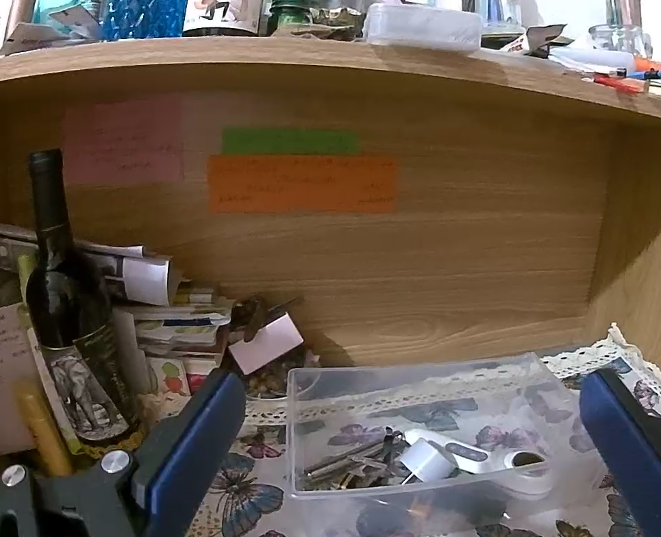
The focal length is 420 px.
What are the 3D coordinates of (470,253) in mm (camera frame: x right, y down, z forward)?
(172, -18, 499)

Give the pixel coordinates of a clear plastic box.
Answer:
(310, 395)

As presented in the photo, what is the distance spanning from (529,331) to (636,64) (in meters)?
0.40

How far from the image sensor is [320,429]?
0.41m

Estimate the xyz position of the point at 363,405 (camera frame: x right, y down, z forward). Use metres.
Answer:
(0.032, 0.148, 0.436)

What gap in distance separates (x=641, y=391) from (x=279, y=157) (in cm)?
51.9

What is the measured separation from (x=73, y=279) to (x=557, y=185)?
0.54m

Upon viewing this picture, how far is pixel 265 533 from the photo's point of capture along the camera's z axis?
0.28m

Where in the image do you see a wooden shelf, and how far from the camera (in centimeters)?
(344, 59), 20.9 centimeters

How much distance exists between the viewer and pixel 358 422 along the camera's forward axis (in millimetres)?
421

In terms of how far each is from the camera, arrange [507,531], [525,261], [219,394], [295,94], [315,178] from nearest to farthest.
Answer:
[219,394] < [507,531] < [295,94] < [315,178] < [525,261]

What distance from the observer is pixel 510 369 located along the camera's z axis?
40.5 cm

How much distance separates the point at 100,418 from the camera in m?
0.28

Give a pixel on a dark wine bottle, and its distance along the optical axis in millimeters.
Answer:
(70,313), 263 millimeters

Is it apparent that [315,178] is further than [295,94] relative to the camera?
Yes

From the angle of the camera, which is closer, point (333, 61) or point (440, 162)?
point (333, 61)

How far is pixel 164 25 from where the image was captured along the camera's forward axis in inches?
8.63

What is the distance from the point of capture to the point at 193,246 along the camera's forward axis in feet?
1.47

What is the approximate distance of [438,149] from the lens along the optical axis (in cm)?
44.9
